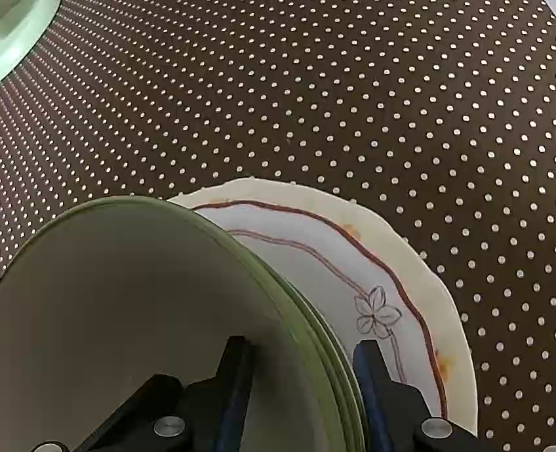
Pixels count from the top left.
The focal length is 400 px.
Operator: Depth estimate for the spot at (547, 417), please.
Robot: Somewhere near 5.7 inches.
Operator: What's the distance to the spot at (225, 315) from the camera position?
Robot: 4.5 inches or so.
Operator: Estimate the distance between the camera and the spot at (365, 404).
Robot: I'd estimate 3.6 inches.
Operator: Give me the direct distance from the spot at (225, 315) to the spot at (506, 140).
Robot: Straight line: 7.1 inches.
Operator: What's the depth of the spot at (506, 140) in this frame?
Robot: Roughly 7.8 inches from the viewpoint.
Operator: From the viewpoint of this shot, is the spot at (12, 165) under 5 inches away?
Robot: No.
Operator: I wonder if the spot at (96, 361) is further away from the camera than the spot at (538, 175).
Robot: No.
